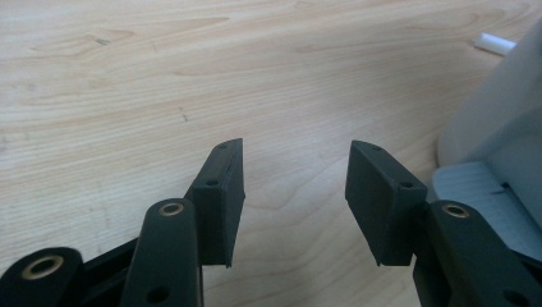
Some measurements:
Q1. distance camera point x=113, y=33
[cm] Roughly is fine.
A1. about 20 cm

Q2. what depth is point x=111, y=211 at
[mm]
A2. about 128 mm

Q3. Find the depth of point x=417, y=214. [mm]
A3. about 75 mm

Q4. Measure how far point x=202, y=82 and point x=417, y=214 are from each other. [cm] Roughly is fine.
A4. about 15 cm

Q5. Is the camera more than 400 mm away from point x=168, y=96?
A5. no

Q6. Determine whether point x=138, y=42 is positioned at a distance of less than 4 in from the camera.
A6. no

